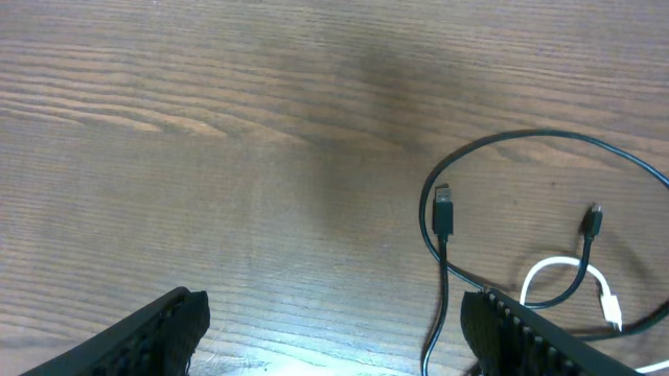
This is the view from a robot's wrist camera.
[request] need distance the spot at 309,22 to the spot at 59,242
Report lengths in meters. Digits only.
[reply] 0.302
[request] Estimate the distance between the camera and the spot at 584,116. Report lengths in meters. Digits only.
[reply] 0.307
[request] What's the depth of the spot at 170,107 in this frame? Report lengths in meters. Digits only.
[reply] 0.314
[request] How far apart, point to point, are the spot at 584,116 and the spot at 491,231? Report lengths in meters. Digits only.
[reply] 0.141
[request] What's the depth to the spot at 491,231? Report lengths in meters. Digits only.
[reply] 0.287
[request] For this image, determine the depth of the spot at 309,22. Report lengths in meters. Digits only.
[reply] 0.332
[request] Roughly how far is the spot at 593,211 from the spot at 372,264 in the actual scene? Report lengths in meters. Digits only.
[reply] 0.196
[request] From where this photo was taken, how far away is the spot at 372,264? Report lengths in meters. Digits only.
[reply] 0.282
